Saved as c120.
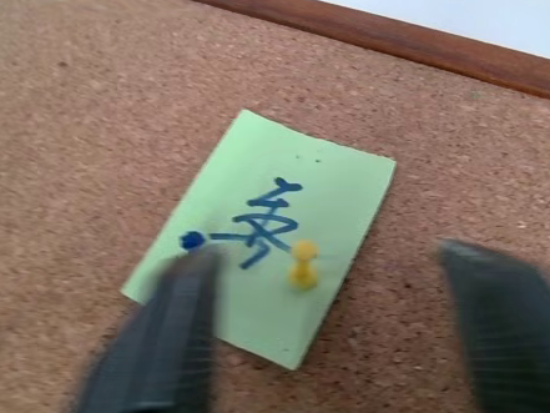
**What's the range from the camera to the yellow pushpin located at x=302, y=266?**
approx. 12.6 centimetres

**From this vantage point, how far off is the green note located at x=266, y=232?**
approx. 13.3 centimetres

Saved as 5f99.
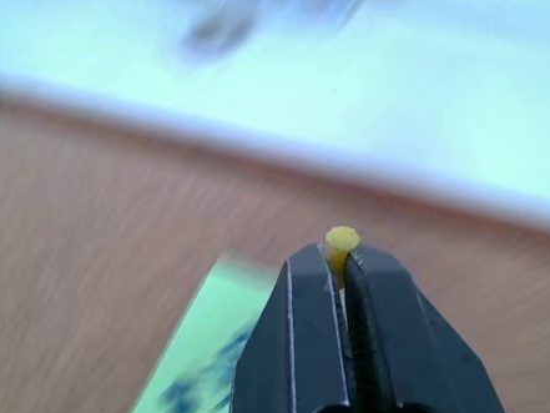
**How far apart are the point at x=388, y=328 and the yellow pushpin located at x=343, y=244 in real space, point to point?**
approx. 2.9 centimetres

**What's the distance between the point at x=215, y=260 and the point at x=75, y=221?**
approx. 7.6 centimetres

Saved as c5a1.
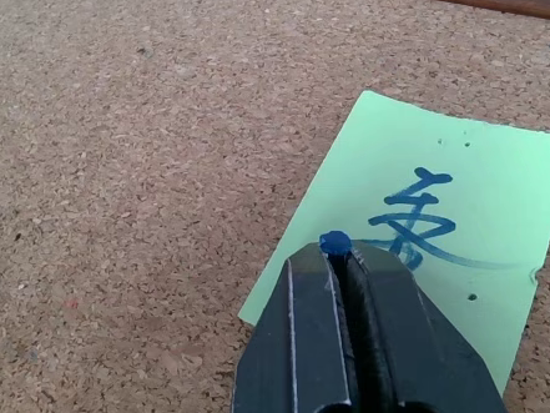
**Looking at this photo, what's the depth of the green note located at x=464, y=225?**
approx. 10.4 centimetres

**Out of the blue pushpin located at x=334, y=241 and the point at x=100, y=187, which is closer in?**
the blue pushpin located at x=334, y=241

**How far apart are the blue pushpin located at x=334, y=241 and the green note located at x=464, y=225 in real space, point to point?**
approx. 3.0 centimetres

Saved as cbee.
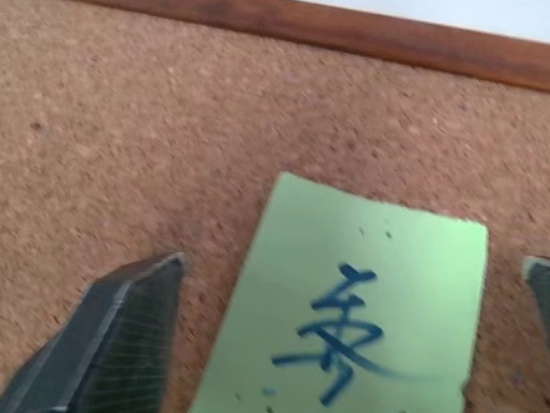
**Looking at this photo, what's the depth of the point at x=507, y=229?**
approx. 11.6 centimetres

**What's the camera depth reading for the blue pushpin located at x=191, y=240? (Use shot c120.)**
approx. 13.3 centimetres

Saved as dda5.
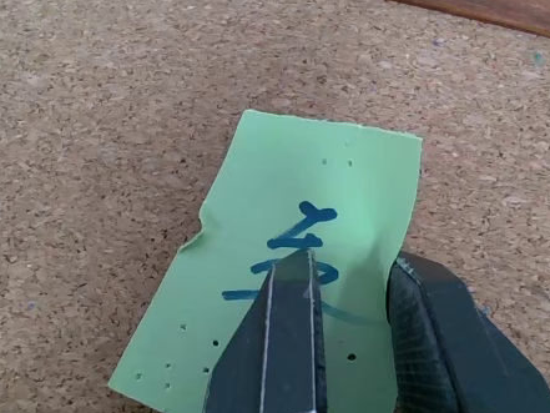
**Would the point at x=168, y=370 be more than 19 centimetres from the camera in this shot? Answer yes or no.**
no

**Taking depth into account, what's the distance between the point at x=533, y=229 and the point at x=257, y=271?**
approx. 6.2 centimetres

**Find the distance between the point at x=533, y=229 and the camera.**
approx. 10.8 centimetres

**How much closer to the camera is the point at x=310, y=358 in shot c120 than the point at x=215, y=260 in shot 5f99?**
9.1 centimetres

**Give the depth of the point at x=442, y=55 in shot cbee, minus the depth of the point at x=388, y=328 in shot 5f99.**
7.9 centimetres

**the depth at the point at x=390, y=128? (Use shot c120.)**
approx. 15.6 centimetres

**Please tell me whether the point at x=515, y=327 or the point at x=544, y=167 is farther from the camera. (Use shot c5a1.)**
the point at x=544, y=167

